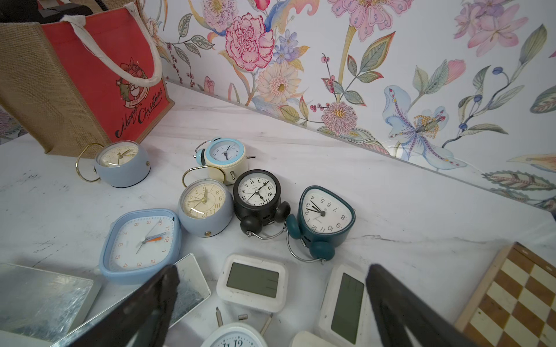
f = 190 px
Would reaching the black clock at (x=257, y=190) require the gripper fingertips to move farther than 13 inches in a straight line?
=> nope
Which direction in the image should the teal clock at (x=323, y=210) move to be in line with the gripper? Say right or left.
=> left
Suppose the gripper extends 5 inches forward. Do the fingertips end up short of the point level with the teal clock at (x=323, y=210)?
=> yep
